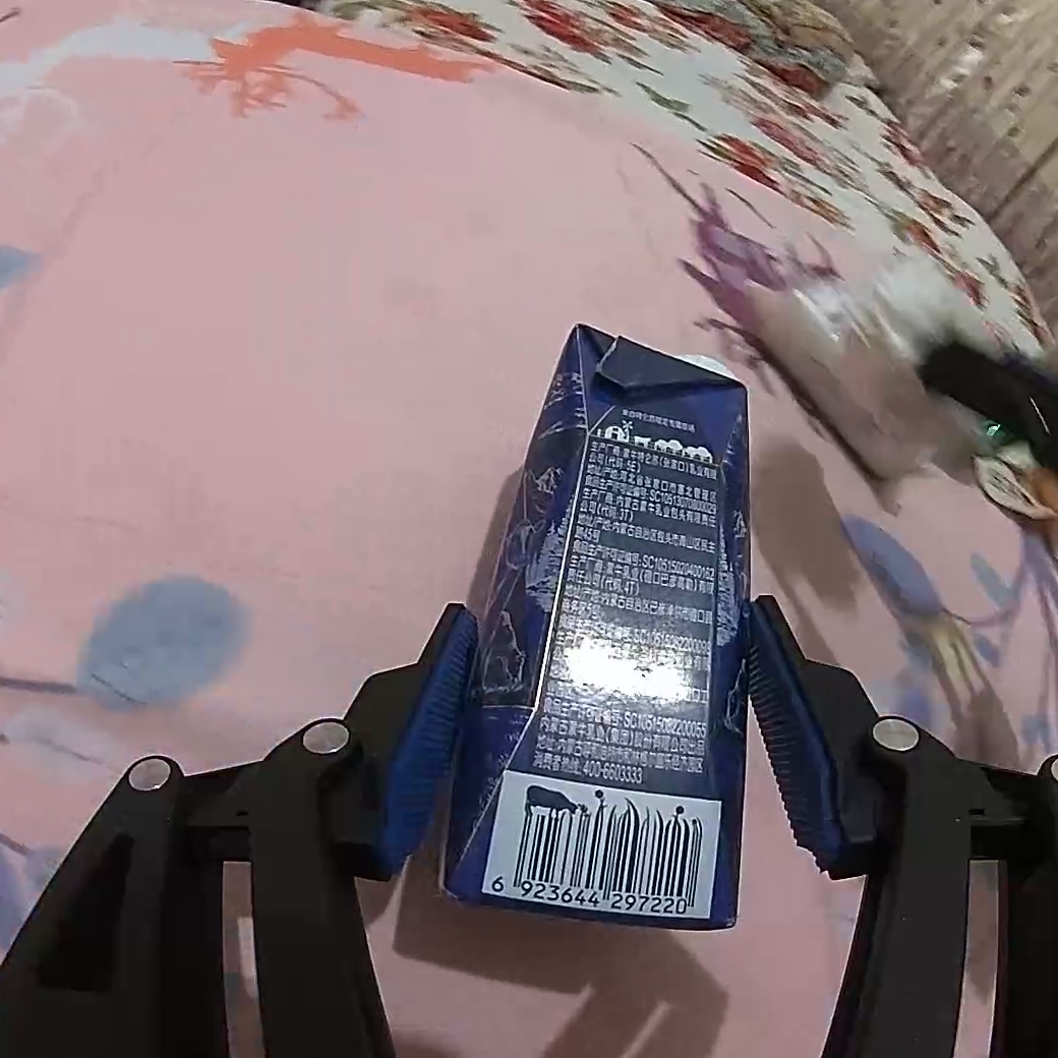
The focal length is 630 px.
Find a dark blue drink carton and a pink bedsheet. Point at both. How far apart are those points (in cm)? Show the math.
Dark blue drink carton: at (620, 630), depth ≈ 9.8 cm
Pink bedsheet: at (223, 345), depth ≈ 14.7 cm
Difference in the image plane ≈ 12.5 cm
Depth difference = 14.7 − 9.8 = 4.9 cm
Straight-line distance = √(difference in the image plane² + depth difference²) = √(12.5² + 4.9²) = 13.4 cm
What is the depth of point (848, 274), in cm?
45.0
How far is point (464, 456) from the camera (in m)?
0.170
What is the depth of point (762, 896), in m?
0.139
